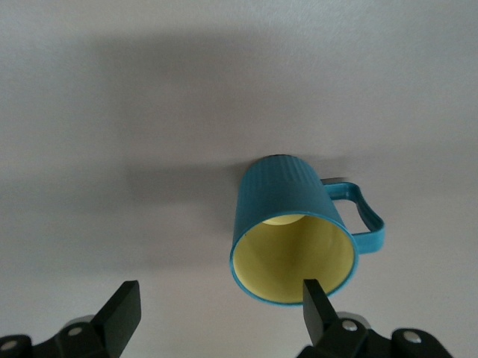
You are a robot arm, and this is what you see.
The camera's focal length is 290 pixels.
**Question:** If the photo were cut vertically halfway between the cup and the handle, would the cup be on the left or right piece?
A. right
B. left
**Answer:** B

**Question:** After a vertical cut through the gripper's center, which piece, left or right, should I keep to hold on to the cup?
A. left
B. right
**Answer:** B

